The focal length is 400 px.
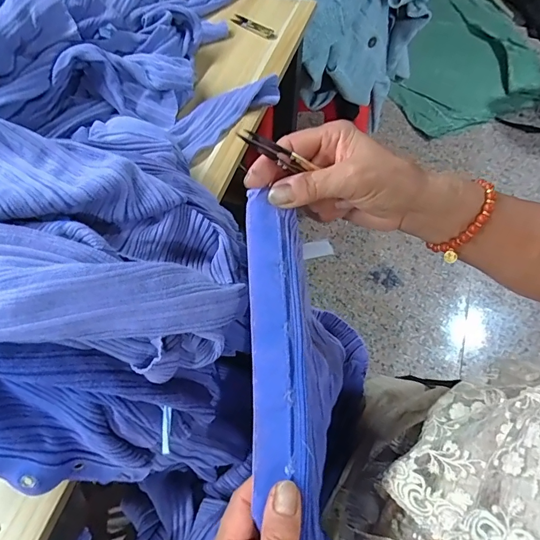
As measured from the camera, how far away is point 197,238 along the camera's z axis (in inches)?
12.41

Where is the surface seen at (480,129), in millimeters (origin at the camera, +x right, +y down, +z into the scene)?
(856, -572, 1635)

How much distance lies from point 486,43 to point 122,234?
2292 mm

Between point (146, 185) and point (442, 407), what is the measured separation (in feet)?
1.02

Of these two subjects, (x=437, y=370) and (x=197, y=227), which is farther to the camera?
(x=437, y=370)

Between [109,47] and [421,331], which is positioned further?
[421,331]

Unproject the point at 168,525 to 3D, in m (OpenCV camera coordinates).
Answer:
(-0.103, 0.258, 0.405)

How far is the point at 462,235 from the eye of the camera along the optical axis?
1.031 ft

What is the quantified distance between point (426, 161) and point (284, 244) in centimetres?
144.4

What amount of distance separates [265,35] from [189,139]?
0.970 feet

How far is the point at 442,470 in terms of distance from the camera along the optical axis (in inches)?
11.44

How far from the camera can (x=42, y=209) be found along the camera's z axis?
257 millimetres

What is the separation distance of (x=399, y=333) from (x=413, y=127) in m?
0.93

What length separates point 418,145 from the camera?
5.226ft

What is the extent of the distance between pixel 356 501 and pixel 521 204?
28.9cm

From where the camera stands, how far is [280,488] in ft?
0.77

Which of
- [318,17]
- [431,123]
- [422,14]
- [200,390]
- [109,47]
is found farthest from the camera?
[431,123]

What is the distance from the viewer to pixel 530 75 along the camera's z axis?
6.064 ft

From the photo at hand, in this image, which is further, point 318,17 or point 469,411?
point 318,17

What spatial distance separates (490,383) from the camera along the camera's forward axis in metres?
0.38

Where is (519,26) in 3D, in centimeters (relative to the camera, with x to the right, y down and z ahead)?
(126.0, -122.9, 202.6)

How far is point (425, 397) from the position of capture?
1.403 feet

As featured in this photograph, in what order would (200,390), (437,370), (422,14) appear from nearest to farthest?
(200,390) → (422,14) → (437,370)
